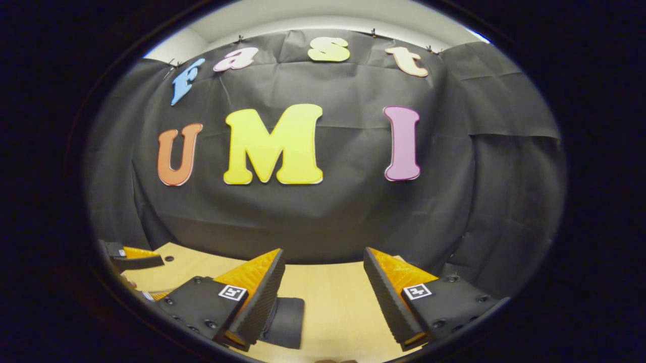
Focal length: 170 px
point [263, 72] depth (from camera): 49.3 centimetres
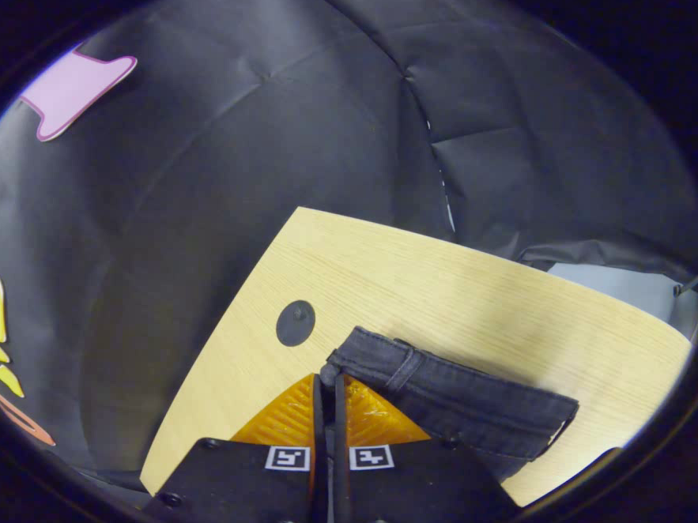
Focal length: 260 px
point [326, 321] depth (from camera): 23.1 centimetres
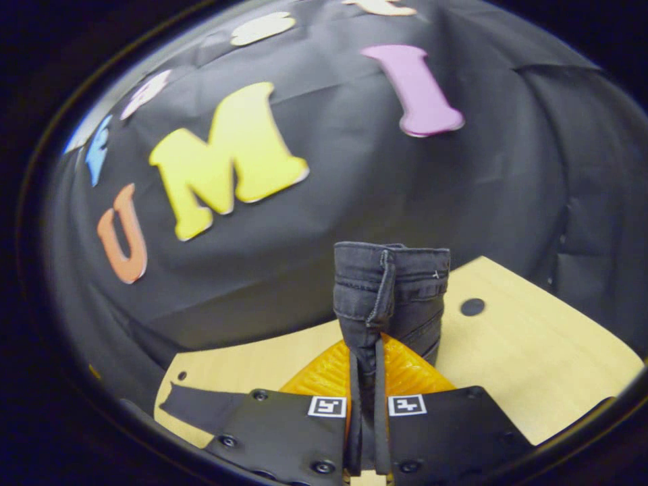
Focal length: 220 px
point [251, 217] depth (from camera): 42.3 centimetres
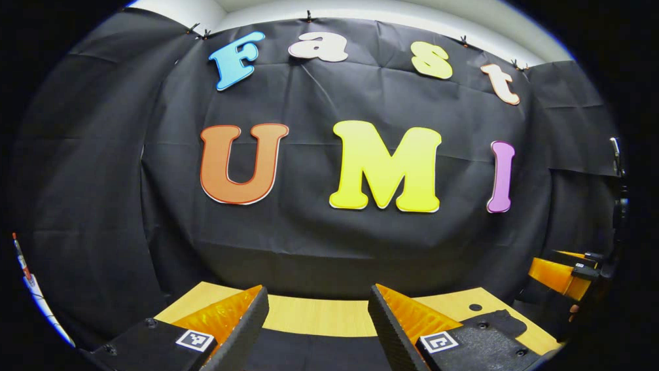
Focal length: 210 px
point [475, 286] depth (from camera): 51.9 centimetres
